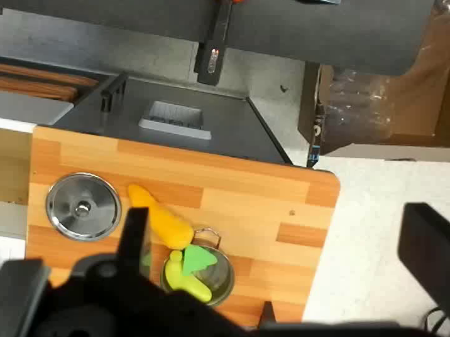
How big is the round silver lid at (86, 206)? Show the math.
Physical size: about 9.5 cm
Endpoints: (46, 206), (120, 206)
Apparent size = 120 - 46 = 74 px
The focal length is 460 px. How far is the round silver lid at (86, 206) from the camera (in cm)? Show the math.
Depth = focal length * physical size / apparent size = 460 * 9.5 / 74 = 59.1 cm
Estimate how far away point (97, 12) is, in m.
0.54
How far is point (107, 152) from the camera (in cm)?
57.7
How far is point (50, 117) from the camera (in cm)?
61.7
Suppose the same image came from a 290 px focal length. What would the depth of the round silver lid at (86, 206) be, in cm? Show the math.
Depth = focal length * physical size / apparent size = 290 * 9.5 / 74 = 37.2 cm
